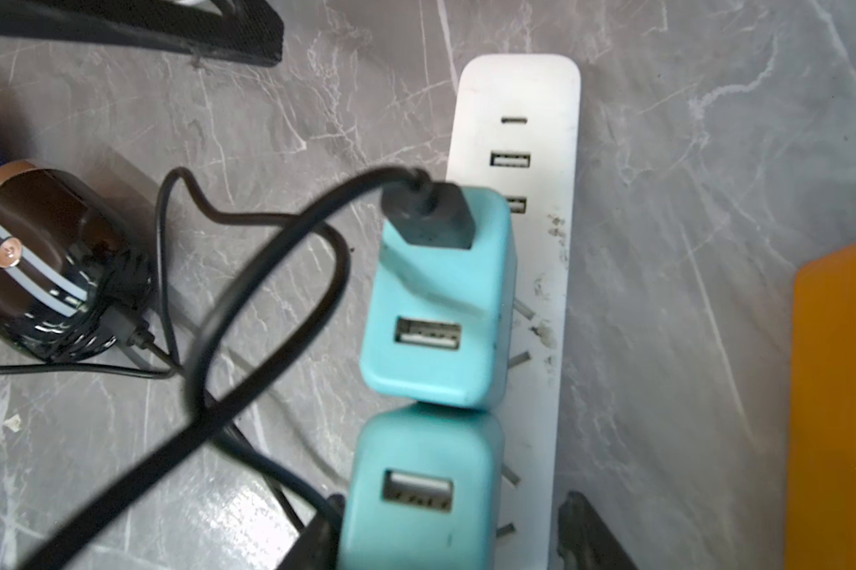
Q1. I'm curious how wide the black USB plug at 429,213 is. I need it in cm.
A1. 1.6 centimeters

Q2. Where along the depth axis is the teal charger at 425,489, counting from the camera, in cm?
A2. 7.9 centimeters

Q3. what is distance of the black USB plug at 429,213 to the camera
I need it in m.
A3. 0.079 meters

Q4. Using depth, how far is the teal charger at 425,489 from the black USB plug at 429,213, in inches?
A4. 1.8 inches

